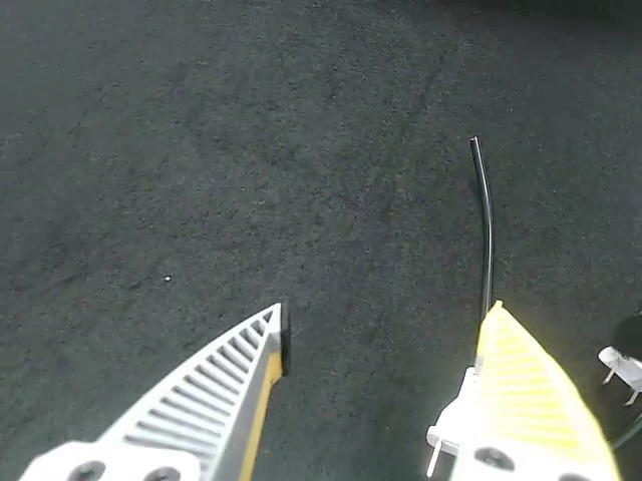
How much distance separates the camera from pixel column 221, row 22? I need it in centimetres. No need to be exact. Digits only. 29
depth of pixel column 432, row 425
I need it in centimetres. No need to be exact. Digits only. 20
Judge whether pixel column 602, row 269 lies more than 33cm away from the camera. No.
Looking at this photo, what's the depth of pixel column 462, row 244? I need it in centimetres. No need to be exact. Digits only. 24
